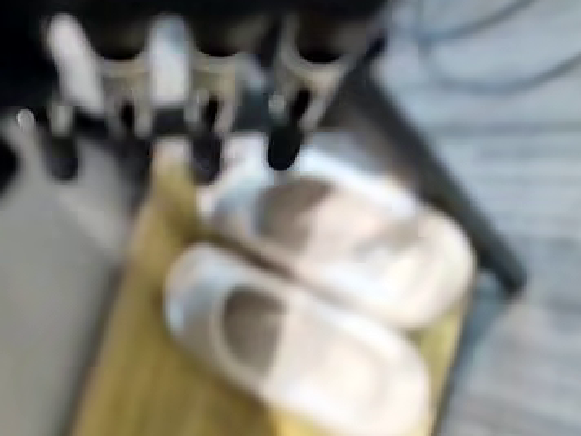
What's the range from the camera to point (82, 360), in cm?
50.9 cm
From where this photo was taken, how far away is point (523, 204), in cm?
69.7 cm
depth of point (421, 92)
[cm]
82.4 cm
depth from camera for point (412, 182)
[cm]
43.9 cm
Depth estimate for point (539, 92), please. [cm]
72.7 cm
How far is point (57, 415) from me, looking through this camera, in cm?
49.1 cm
